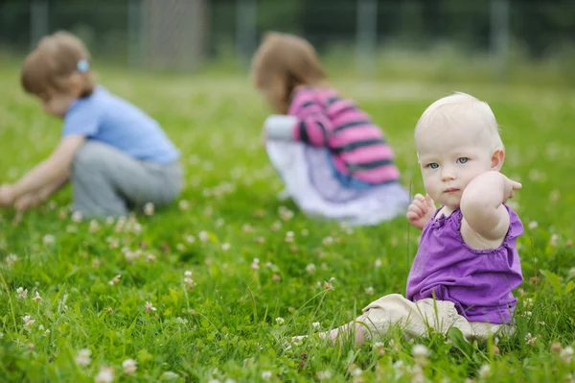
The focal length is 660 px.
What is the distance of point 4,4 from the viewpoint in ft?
83.5

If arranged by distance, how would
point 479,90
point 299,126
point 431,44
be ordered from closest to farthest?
1. point 299,126
2. point 479,90
3. point 431,44

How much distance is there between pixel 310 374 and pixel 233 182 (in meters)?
4.03

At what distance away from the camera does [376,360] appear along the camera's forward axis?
2.53 m

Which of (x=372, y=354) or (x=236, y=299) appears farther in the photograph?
(x=236, y=299)

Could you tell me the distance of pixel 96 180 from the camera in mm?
4844

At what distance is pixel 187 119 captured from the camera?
11445 millimetres

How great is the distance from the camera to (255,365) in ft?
7.97

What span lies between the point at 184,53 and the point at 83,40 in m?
4.78

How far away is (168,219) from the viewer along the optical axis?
4.88 m

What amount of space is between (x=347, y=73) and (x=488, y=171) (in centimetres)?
2000

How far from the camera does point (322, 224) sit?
4.82m

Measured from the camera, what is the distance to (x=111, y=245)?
395cm

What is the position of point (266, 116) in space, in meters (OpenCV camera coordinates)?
(-0.40, -1.46, 12.83)

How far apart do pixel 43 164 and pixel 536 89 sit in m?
18.8

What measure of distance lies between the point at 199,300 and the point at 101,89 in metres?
2.78

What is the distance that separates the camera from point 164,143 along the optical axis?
17.9 ft

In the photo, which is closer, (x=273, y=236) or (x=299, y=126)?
(x=273, y=236)

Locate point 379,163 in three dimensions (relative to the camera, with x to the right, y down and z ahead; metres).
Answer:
(0.77, -0.23, 5.46)

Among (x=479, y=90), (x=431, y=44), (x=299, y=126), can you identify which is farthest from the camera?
(x=431, y=44)

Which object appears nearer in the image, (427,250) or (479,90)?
(427,250)

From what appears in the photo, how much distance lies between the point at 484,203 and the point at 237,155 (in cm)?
584

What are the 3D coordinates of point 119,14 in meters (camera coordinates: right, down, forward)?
(-6.43, -6.74, 25.12)
